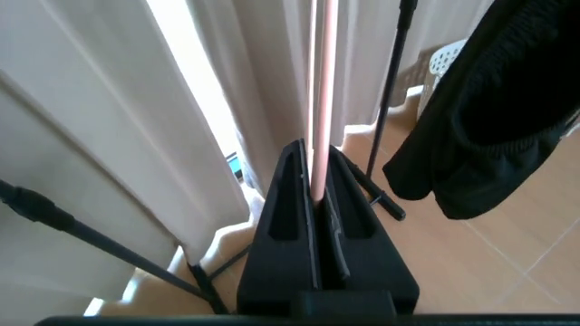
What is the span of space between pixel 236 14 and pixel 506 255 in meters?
1.210

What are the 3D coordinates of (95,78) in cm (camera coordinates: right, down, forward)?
(-35.3, -15.7, 53.9)

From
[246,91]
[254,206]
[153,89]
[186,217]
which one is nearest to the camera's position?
[153,89]

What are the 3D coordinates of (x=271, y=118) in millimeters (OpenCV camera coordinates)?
(-51, -144, 941)

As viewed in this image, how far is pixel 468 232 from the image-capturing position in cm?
113.4

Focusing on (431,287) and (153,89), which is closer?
(153,89)

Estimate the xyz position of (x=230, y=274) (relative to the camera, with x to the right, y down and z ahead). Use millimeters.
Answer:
(-214, 422, 1112)

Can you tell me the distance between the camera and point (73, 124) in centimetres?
56.0

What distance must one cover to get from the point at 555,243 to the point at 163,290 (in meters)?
1.475

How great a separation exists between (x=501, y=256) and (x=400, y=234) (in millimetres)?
360

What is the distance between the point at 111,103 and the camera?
1.923 ft

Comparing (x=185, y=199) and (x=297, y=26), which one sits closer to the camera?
(x=297, y=26)

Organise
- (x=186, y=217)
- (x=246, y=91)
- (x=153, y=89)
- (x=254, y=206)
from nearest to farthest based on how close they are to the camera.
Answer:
(x=153, y=89)
(x=246, y=91)
(x=186, y=217)
(x=254, y=206)

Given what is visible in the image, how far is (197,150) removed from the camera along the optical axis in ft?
2.634

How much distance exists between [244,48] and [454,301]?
1.066 m

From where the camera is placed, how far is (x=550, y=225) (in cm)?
110.8

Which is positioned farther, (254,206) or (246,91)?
(254,206)

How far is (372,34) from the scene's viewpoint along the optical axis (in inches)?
34.58

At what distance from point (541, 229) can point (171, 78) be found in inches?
53.95

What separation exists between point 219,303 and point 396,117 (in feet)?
3.619

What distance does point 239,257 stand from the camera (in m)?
1.139

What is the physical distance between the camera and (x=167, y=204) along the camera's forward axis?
2.837 feet

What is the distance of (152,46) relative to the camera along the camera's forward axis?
0.569 meters
